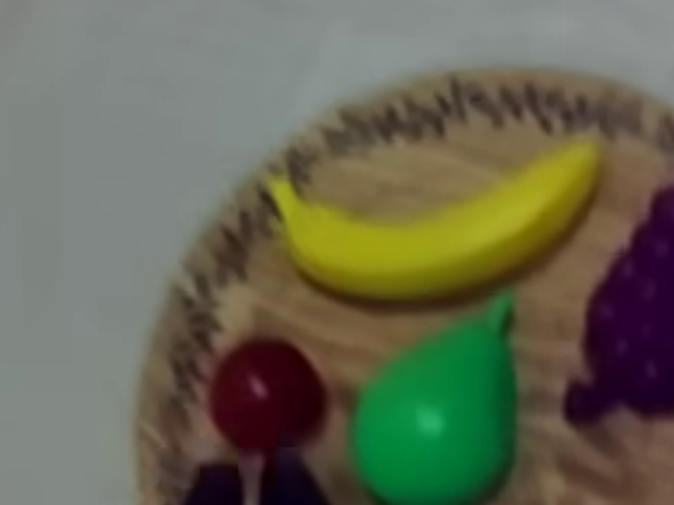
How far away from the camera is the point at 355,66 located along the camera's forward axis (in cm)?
51.1

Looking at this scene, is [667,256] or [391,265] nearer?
[667,256]

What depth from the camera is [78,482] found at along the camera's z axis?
0.474m

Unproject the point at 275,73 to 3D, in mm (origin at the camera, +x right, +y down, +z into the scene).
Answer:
(-34, -103, 530)

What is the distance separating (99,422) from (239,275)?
111mm

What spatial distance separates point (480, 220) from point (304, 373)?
4.05 inches

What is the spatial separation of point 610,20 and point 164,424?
1.013 ft

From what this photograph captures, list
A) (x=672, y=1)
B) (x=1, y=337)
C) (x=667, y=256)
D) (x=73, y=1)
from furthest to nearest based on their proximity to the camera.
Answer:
1. (x=73, y=1)
2. (x=1, y=337)
3. (x=672, y=1)
4. (x=667, y=256)

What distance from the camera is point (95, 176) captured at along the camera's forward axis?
54.9 centimetres

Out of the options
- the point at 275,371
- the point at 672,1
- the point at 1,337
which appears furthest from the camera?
the point at 1,337

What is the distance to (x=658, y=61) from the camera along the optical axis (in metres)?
0.445

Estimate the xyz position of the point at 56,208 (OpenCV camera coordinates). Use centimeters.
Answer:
(-17.0, -2.8, 55.0)

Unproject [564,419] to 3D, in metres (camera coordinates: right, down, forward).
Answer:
(0.101, 0.072, 0.396)

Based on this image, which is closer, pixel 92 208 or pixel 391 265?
pixel 391 265

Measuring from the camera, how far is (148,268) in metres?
0.508

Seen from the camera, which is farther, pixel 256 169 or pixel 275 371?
pixel 256 169

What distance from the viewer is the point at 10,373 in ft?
1.691

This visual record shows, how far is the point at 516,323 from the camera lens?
420mm

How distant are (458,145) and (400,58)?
0.238 ft

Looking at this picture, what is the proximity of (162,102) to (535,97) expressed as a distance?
22.8 cm

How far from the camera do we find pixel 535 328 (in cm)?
41.7

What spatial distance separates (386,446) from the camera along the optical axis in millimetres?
355

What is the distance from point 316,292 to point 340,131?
86mm
